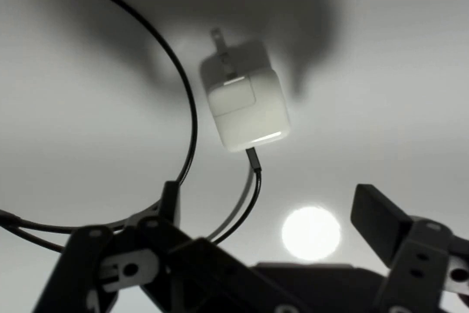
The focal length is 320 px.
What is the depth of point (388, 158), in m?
0.237
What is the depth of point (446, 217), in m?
0.249
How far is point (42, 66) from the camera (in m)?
0.230
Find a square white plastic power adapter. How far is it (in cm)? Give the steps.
Pixel: (246, 99)
Opposite edges: (209, 108), (280, 87)
Span in the image = √((280 − 209)² + (108 − 87)²) = 74 px
Physical span ≈ 4.7 cm
Distance = focal length × physical span / span in the image = 320 × 4.7 / 74 = 20.3 cm
